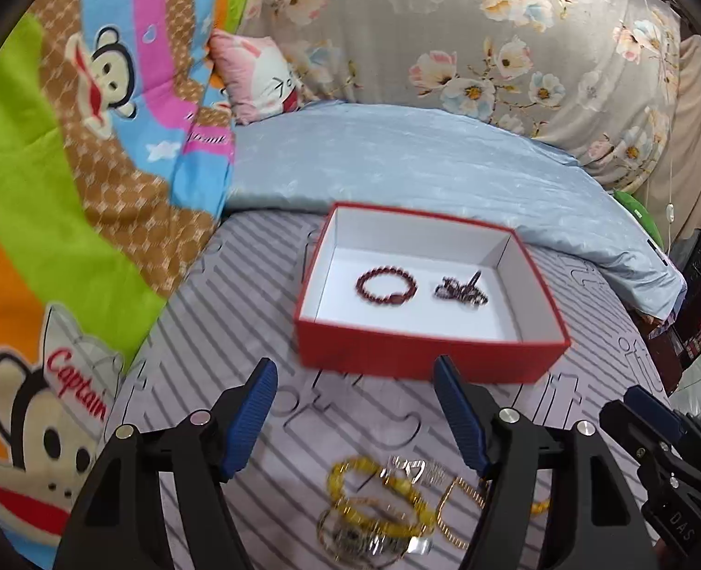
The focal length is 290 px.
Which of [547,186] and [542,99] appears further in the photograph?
[542,99]

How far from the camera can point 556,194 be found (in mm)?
558

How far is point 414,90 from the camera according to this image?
896 millimetres

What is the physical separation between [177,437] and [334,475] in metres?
0.147

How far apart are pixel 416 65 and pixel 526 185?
0.659 m

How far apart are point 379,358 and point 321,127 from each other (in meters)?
0.689

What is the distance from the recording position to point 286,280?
310mm

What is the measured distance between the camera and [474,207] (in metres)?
0.409

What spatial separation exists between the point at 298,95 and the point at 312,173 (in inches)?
28.23

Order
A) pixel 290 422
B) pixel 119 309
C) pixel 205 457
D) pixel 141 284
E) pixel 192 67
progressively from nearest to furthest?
pixel 205 457 < pixel 290 422 < pixel 119 309 < pixel 141 284 < pixel 192 67

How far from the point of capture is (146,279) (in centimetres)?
29.9

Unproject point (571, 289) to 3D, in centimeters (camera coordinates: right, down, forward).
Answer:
(33.0, 0.7, 33.2)

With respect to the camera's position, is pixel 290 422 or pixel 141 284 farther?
pixel 141 284

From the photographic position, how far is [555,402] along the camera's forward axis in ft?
0.685

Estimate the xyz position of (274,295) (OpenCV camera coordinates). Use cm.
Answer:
(-8.0, 1.1, 29.2)

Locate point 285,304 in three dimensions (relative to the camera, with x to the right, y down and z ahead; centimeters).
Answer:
(-6.6, 2.0, 28.4)

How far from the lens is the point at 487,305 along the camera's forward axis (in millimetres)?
301

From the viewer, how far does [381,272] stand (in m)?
0.328

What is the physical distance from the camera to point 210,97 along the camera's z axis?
571 millimetres

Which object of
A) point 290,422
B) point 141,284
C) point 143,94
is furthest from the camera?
point 143,94

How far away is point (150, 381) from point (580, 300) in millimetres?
531

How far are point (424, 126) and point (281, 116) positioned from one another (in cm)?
47.5

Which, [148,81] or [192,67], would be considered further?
[192,67]
